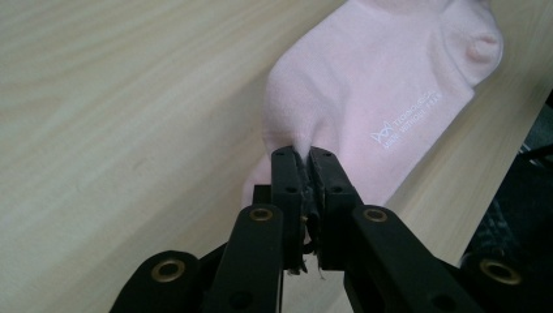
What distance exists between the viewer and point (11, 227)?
5.32 inches

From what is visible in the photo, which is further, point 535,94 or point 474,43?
point 535,94

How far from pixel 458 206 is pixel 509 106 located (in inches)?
4.78

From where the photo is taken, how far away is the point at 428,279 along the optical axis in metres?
0.051

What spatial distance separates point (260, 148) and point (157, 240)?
0.078 meters

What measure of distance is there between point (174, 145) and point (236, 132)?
0.038 metres

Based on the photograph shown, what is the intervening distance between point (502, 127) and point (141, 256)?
0.935 feet

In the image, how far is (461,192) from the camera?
20.2 cm

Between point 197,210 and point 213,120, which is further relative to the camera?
point 213,120

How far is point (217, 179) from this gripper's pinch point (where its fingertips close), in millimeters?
69

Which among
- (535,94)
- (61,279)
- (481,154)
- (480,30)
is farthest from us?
(535,94)

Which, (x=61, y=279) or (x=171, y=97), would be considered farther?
(x=171, y=97)

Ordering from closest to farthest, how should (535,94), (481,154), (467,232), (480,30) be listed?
(480,30)
(467,232)
(481,154)
(535,94)

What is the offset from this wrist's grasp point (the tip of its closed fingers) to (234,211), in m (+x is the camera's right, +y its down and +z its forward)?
(-0.034, 0.024, 0.048)

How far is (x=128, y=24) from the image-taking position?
0.616 ft

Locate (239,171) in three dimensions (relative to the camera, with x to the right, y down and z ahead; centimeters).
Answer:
(-2.2, 0.9, 17.0)

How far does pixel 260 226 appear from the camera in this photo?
0.064 m

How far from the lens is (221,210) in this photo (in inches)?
6.29

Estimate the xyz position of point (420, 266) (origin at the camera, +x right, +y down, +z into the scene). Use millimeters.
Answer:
(27, 21, 53)

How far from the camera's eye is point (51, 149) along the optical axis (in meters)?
0.151

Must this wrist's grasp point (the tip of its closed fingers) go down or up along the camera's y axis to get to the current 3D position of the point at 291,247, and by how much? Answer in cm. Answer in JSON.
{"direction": "down", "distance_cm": 1.7}

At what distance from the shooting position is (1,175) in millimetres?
142

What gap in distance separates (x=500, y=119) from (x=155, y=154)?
272mm

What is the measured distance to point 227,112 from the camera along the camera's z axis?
0.182 meters

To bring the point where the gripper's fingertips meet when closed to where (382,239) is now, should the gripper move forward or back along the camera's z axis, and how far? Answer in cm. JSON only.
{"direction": "back", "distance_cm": 5.3}

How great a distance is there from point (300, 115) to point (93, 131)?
0.423ft

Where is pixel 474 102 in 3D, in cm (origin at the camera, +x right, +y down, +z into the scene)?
(16.7, -4.6, 23.8)
